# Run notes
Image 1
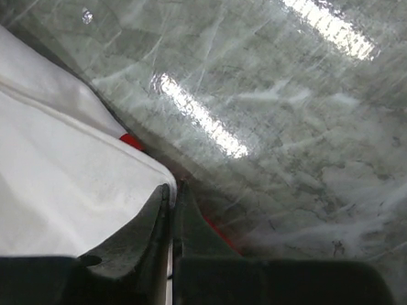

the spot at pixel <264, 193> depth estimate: 14.0 cm
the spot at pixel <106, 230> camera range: 16.6 cm
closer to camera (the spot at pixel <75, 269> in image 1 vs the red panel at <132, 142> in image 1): the spot at pixel <75, 269> in image 1
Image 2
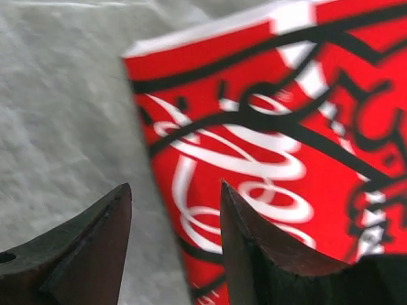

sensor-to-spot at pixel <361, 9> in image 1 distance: 11.5 cm
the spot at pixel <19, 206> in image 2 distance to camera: 17.4 cm
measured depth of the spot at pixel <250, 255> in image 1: 14.8 cm
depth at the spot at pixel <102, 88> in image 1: 16.8 cm
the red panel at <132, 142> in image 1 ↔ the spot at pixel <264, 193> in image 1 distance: 6.1 cm
